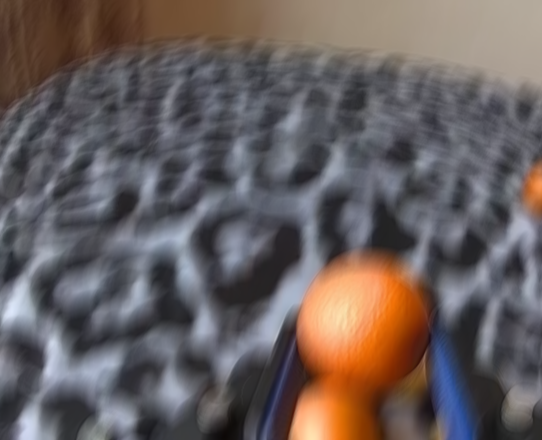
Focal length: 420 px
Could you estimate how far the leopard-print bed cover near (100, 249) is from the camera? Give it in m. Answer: Close to 0.235m.
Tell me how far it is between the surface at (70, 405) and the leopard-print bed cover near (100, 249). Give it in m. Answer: ~0.095m
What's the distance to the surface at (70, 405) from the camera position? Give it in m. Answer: Depth: 0.168m.
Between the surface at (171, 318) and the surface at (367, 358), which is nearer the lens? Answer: Closer: the surface at (367, 358)
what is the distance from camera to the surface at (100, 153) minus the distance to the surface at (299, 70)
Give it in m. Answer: Something like -0.128m.
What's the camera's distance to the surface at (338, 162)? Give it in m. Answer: Roughly 0.307m from the viewpoint.
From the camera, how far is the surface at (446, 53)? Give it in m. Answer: Its depth is about 0.999m.
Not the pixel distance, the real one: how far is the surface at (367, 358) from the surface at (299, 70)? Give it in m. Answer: Estimated: 0.391m.
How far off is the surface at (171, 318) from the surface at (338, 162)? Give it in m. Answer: Around 0.169m.
